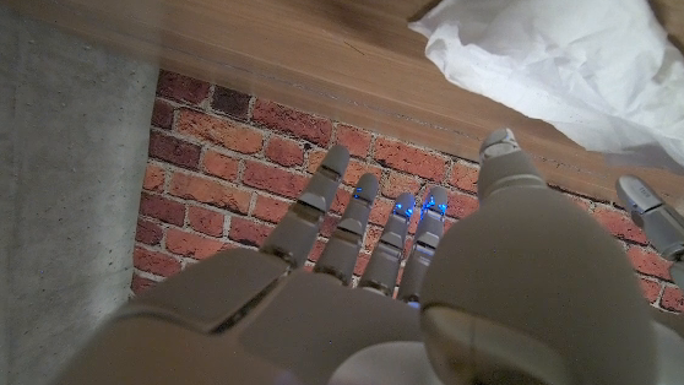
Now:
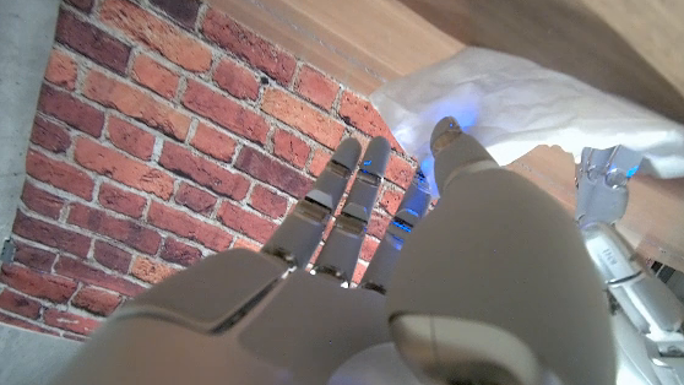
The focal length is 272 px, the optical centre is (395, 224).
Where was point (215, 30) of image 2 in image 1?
[263, 115]
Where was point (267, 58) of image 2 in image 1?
[308, 127]
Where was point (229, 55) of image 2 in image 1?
[276, 133]
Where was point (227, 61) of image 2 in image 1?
[275, 138]
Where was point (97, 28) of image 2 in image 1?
[176, 139]
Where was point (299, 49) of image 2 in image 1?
[332, 112]
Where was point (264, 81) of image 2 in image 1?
[307, 147]
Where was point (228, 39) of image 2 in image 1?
[274, 120]
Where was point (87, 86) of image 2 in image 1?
[172, 186]
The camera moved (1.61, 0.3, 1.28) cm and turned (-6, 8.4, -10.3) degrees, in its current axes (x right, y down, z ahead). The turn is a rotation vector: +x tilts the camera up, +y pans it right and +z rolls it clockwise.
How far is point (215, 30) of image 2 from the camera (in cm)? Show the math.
In image 1: (263, 115)
Lens distortion: small, but non-square pixels can throw off triangulation
Depth by eye ~ 54.6 cm
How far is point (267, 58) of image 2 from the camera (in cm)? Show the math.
In image 1: (308, 127)
Lens distortion: small, but non-square pixels can throw off triangulation
Depth by eye ~ 57.0 cm
